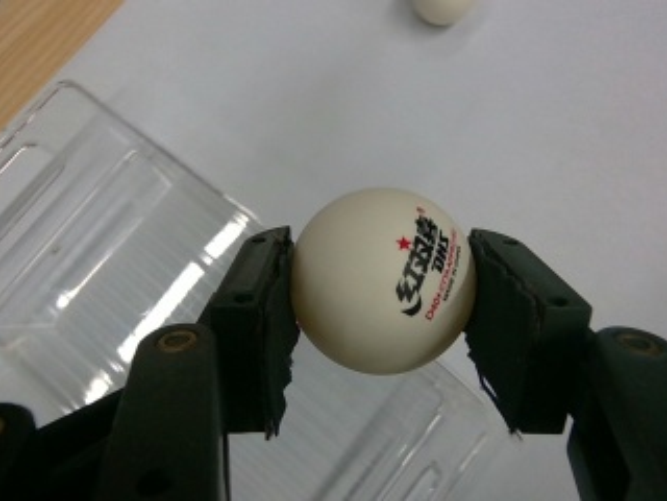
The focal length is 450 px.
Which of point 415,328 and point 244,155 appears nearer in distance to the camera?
point 415,328

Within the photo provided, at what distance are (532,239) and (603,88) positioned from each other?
0.11 metres

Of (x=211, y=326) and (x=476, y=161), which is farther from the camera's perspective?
(x=476, y=161)

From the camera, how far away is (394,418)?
0.848ft

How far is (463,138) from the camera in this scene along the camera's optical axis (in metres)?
0.28

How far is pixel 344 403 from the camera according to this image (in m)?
0.26

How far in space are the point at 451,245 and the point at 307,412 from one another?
0.656 ft

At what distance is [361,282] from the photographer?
0.09 meters

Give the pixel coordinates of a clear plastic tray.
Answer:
(53, 241)

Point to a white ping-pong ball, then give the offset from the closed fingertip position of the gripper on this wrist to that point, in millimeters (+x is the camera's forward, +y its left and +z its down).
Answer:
(382, 303), offset (-30, 2, 2)

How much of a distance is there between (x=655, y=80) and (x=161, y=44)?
323 mm

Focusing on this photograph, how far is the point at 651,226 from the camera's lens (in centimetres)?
26.8

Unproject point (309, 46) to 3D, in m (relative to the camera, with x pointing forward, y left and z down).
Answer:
(0.299, 0.016, -0.135)

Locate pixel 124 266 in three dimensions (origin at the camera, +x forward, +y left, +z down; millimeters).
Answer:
(282, 130, 10)

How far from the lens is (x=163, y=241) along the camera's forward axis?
0.28 m

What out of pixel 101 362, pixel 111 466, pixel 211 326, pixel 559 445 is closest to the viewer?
pixel 111 466

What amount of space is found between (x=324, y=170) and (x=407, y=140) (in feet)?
0.18

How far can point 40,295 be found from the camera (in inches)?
11.12

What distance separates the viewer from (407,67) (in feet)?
0.96
